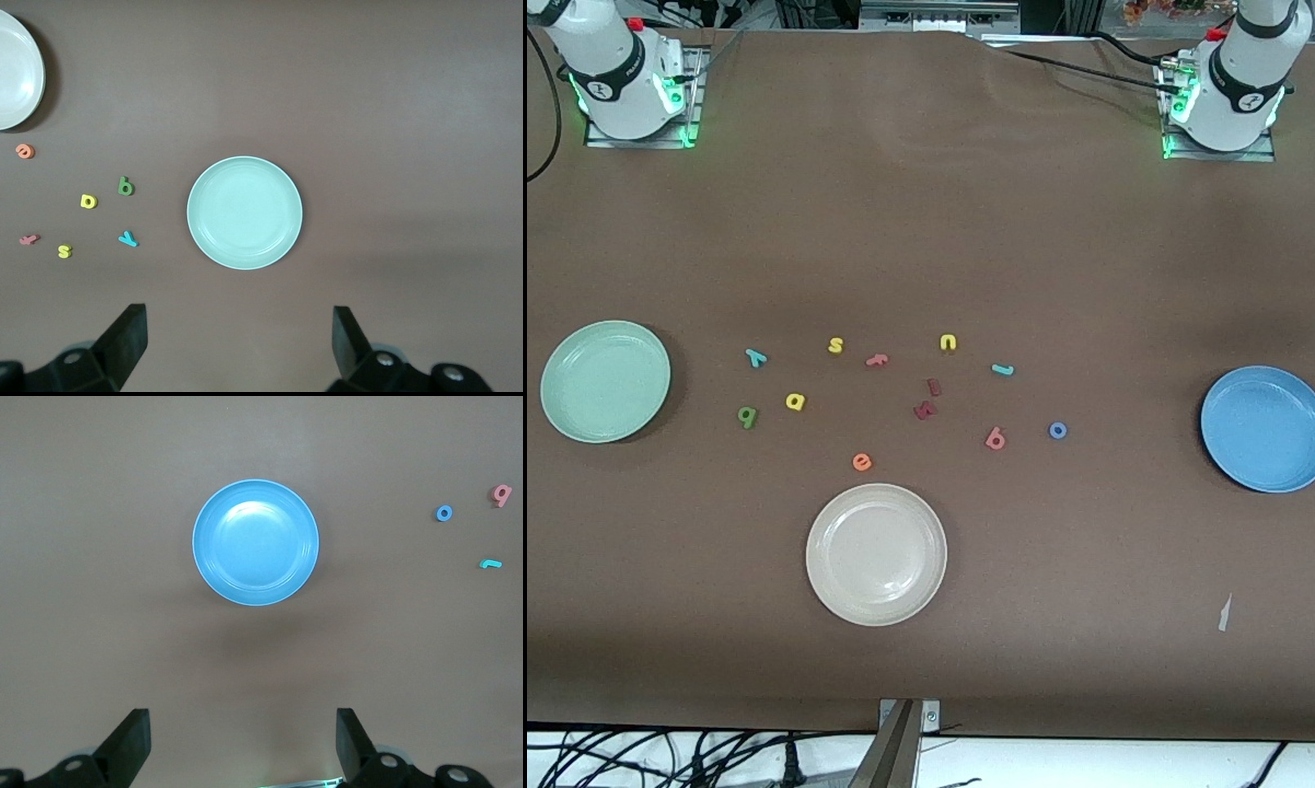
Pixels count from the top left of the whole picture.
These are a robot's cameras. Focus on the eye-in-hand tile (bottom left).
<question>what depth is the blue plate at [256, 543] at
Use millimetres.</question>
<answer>~510 mm</answer>
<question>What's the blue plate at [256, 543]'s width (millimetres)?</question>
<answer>~198 mm</answer>
